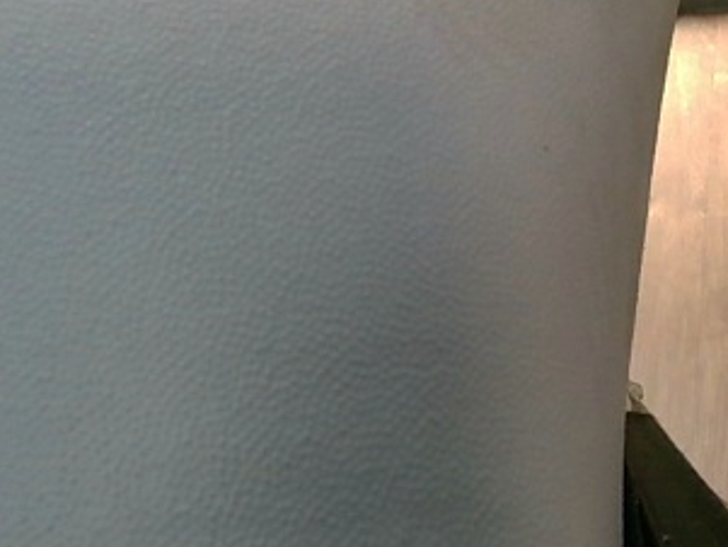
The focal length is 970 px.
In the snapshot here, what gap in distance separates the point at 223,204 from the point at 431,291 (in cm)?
1.5

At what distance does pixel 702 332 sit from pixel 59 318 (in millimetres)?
731

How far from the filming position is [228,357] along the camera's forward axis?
6.2 cm

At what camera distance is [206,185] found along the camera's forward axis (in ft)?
0.21

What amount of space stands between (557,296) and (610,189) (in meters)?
0.01

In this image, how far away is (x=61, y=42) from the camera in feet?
0.21

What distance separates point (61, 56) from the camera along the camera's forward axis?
0.06m

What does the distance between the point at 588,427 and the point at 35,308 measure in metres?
0.04

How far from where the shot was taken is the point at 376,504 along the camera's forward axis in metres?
0.06

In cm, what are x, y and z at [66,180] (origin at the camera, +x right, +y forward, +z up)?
(-1.9, 6.3, 0.6)

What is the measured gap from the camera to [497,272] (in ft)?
0.22

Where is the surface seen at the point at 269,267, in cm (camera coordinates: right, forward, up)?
(-0.6, 6.3, 0.0)

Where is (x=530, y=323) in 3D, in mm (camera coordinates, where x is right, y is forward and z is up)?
(12, 68, -3)

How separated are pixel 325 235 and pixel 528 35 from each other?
21 mm

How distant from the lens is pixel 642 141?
8.0cm

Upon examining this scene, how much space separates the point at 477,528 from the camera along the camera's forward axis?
65 millimetres

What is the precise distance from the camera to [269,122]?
6.4 cm
